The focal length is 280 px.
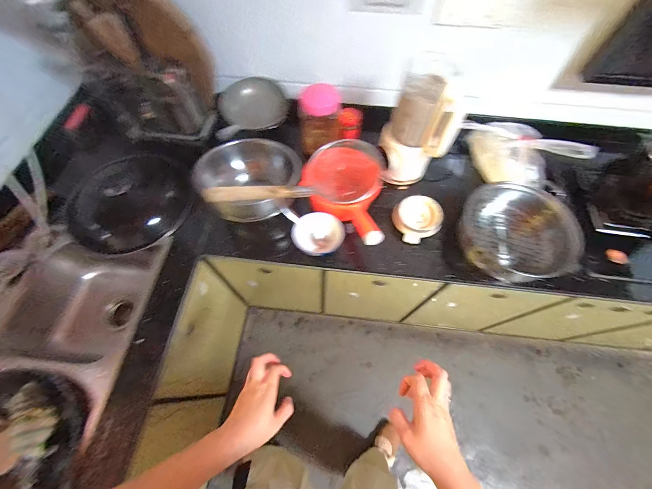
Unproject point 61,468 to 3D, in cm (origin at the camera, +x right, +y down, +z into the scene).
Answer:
(-50.6, 43.0, 53.5)

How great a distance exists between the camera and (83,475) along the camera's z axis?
0.531 m

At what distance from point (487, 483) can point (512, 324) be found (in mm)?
668

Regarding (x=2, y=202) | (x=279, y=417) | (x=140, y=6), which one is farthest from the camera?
(x=2, y=202)

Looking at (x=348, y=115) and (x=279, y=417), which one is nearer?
(x=279, y=417)

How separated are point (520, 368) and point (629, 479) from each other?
61.3 centimetres

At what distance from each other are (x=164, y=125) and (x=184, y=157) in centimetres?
10.5

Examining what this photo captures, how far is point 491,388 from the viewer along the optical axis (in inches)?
50.95

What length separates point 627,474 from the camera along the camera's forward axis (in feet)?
4.034

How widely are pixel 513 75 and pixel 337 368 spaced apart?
1312 mm

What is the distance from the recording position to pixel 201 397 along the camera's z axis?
0.888 m

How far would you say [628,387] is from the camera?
52.53 inches

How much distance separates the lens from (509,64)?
0.821 metres

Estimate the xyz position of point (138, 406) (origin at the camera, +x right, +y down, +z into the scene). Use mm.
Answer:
(-406, 351, 603)

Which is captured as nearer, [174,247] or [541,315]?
[174,247]

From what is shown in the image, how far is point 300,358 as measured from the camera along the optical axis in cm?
135.6

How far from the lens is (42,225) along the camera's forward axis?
79.3 cm

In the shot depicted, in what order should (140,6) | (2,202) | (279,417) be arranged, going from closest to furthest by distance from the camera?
(279,417), (140,6), (2,202)

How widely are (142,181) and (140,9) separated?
1.354 ft

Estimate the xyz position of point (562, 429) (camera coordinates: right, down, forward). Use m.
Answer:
(1.044, 0.814, 1.230)

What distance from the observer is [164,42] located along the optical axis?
0.701 m

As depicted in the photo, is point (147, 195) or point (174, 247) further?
point (147, 195)

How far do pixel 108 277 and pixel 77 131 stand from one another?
0.460m
